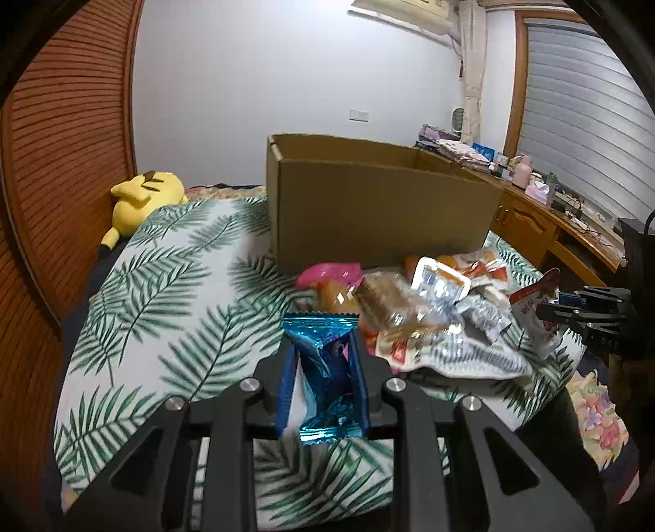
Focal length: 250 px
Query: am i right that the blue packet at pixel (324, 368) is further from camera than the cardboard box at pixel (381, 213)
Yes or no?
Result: no
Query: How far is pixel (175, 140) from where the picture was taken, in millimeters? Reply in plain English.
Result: Pixel (175, 140) appears at a camera distance of 1541 millimeters.
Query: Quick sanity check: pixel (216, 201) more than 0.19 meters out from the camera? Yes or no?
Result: yes
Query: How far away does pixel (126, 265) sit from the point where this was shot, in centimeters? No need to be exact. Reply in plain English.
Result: The range from the camera to pixel (126, 265) is 25 centimeters.
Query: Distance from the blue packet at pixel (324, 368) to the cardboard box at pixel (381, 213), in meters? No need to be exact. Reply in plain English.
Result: Straight-line distance, the cardboard box at pixel (381, 213) to the blue packet at pixel (324, 368): 0.19 meters.
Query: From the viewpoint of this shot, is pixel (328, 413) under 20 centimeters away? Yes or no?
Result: yes
